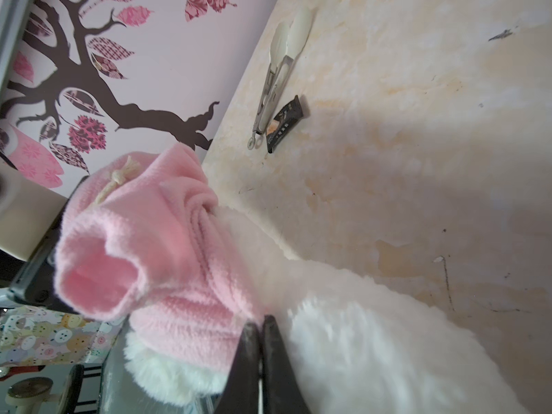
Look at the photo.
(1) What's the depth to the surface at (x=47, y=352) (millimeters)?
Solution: 640 mm.
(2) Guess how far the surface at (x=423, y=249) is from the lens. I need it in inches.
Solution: 7.7 in.
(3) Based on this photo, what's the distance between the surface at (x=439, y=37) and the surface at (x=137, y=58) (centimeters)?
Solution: 61.1 cm.
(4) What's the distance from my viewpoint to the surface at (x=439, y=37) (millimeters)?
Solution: 236 mm.
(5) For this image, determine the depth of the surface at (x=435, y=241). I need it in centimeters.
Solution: 19.2 cm.
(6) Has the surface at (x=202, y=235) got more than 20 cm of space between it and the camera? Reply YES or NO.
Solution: NO.
